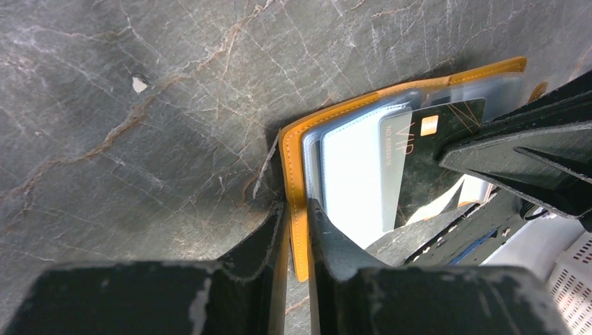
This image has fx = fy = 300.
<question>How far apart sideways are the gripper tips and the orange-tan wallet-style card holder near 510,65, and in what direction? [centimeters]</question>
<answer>right 13 centimetres</answer>
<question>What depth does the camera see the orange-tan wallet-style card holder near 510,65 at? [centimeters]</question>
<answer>18 centimetres</answer>
